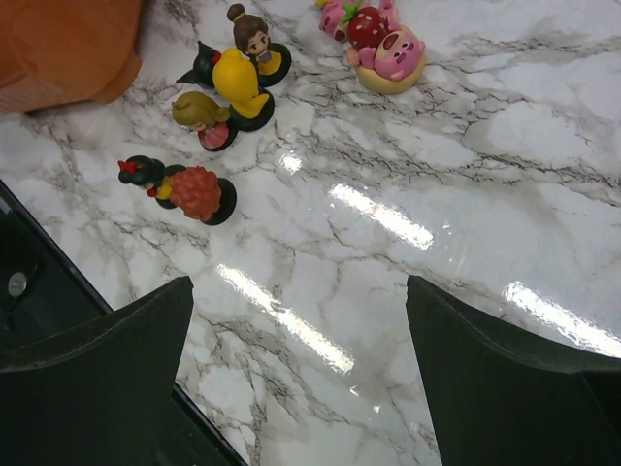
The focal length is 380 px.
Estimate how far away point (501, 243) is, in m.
0.268
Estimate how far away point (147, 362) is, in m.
0.108
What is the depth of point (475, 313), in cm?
10.2
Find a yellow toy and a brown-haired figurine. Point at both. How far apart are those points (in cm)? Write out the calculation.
Yellow toy: pixel (236, 82), depth ≈ 31.5 cm
Brown-haired figurine: pixel (197, 112), depth ≈ 32.7 cm
Offset in the image plane ≈ 4.2 cm
Depth offset = 32.7 - 31.5 = 1.2 cm
Distance = sqrt(offset in the image plane^2 + depth offset^2) = sqrt(4.2^2 + 1.2^2) = 4.4 cm
